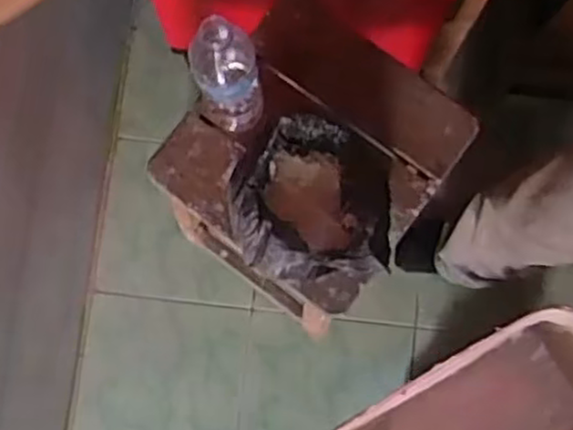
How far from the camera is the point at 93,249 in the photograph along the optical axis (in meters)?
1.323

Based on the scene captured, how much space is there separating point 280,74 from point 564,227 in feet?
1.200

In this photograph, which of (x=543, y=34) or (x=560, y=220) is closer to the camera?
(x=560, y=220)

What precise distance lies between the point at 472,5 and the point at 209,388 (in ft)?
2.608

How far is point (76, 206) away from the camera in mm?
1270

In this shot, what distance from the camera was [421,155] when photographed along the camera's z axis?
85.7 cm

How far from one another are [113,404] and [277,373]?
30.6 cm

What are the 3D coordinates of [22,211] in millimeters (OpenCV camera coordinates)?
(-429, -5, 1170)

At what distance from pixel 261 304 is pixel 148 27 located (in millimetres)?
584

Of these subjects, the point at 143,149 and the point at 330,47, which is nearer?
the point at 330,47

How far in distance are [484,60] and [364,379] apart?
1.957ft

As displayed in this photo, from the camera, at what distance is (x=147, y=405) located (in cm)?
132.7

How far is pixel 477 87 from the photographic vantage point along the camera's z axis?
1.290 metres

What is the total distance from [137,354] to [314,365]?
0.330 metres

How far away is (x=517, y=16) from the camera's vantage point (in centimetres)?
120.3

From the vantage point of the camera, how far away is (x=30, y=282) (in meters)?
1.211

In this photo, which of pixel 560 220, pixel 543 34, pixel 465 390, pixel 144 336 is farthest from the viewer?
pixel 144 336

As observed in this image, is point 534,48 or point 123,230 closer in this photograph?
point 534,48

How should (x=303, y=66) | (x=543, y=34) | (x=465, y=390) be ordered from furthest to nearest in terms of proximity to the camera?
(x=543, y=34) > (x=303, y=66) > (x=465, y=390)

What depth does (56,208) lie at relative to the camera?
1235 millimetres

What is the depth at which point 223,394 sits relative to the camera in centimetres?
133.3

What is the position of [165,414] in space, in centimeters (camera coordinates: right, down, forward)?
(-22.2, 36.6, 132.7)

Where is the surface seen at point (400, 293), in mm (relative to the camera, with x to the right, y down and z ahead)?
(205, 142, 1325)
